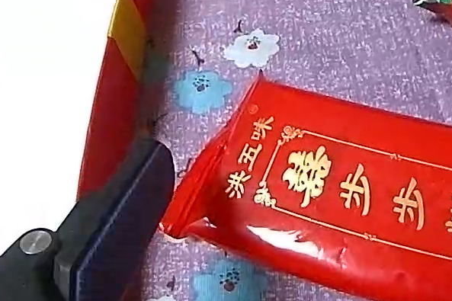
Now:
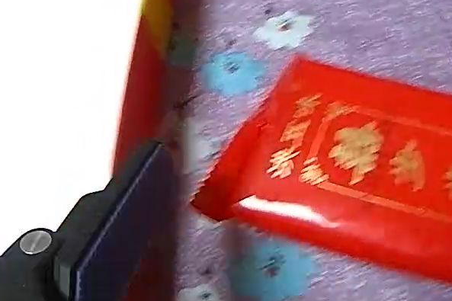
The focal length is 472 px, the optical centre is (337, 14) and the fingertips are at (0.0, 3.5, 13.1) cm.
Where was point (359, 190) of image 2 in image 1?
[308, 214]
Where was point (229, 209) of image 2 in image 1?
[185, 229]
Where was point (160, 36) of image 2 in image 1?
[132, 54]
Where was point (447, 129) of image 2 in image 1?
[401, 153]
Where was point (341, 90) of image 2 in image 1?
[298, 112]
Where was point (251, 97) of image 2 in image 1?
[218, 115]
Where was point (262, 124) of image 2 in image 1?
[223, 145]
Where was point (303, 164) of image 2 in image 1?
[257, 187]
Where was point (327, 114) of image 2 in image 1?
[281, 137]
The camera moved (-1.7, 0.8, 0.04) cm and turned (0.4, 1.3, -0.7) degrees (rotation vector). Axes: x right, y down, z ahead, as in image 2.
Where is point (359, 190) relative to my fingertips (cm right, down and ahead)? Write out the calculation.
In image 1: (308, 214)
Lens distortion: large, but it mostly cancels out here
Without the rotation = (308, 214) rotated by (-0.4, -1.3, 0.7) degrees = (295, 218)
Parallax in x = 295 - 359 = -64 px
Pixels from centre = 295 - 337 = -42 px
Depth = (focal length * move right - pixels from centre * move ahead) / parallax = (472 * (-1.7) - (-42) * 0.04) / (-64) = (-802.4 - (-1.68)) / (-64) = -800.72 / (-64) = 12.5 cm
Right of the camera ~ 0.6 cm
Down from the camera ~ 4.9 cm
Offset = (right, down, depth) - fingertips = (0.6, 4.9, 12.5) - (0.0, 3.5, 13.1) = (0.6, 1.4, -0.6) cm
Would closing now pinch that exact spot? maybe
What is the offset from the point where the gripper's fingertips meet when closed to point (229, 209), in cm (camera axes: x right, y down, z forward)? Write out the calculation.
In image 1: (185, 229)
Lens distortion: too large to triangulate
Depth ~ 12.3 cm
Right of the camera ~ -3.1 cm
Down from the camera ~ 5.5 cm
Offset = (right, down, depth) - fingertips = (-3.1, 5.5, 12.3) - (0.0, 3.5, 13.1) = (-3.1, 2.0, -0.8) cm
Would closing now pinch that exact spot? maybe
